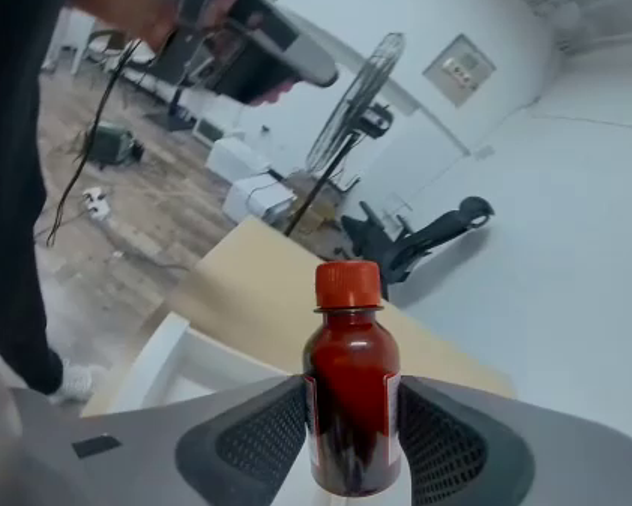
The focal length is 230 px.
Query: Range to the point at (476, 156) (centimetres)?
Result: 168.9 cm
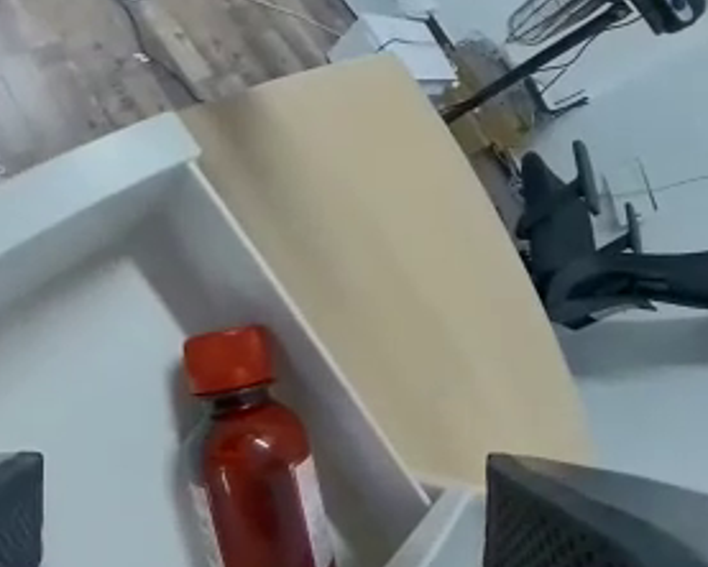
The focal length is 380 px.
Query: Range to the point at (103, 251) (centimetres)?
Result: 12.9 cm
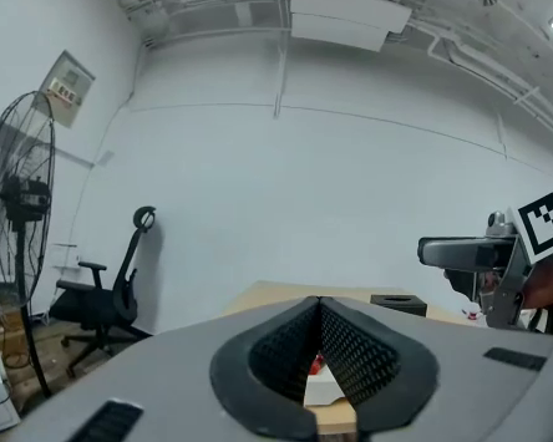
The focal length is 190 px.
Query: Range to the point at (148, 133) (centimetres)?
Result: 155.7 cm
